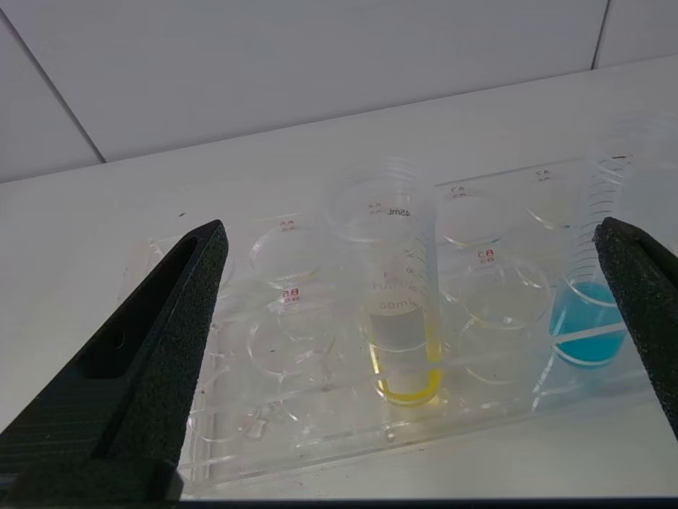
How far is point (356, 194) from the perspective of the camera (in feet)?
1.01

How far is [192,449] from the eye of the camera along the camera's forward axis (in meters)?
0.22

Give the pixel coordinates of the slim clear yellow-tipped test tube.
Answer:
(400, 303)

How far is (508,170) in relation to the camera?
30.2 centimetres

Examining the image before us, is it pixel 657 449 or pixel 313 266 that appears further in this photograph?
pixel 313 266

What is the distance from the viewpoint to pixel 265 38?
0.33 meters

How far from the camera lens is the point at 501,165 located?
308 millimetres

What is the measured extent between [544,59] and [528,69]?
0.01 meters

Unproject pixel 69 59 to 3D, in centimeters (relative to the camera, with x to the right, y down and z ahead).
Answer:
(-18.0, -13.1, 32.5)

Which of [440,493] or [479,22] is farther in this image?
[479,22]

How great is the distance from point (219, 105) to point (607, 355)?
1.017 feet

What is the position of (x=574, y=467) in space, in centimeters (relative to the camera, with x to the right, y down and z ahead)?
(9.7, 8.7, 18.4)

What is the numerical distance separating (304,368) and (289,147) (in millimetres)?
187

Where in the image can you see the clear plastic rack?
(279, 418)

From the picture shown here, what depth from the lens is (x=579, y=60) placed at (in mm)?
358

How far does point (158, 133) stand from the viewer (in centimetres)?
37.3

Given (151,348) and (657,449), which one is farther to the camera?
(657,449)

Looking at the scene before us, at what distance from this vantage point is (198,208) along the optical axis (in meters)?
0.33

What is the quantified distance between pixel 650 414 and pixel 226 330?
0.21 m
